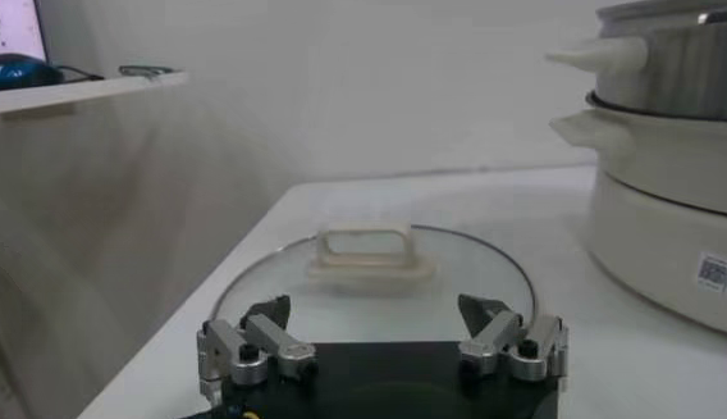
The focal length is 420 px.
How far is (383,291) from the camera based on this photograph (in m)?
0.387

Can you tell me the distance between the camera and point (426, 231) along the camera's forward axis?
1.623 ft

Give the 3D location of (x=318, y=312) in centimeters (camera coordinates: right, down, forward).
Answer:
(-4.0, 8.9, 36.7)

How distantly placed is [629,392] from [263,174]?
0.626 meters

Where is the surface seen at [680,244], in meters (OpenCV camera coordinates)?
(0.213, 0.023, 0.286)

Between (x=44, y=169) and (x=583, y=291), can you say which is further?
(x=44, y=169)

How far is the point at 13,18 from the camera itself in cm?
63.4

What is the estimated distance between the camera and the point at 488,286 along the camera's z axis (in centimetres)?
37.7

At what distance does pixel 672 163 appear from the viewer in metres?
0.281

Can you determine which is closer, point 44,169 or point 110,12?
point 110,12

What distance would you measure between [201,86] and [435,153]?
414mm

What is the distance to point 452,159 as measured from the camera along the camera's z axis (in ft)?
2.294

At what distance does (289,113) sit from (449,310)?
475 mm

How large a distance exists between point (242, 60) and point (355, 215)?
33.3 cm

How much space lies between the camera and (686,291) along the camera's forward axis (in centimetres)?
29.0

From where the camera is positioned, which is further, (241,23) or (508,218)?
(241,23)

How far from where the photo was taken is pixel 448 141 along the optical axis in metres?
0.690

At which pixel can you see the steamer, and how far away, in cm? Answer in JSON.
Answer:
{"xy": [689, 74], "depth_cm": 25.6}
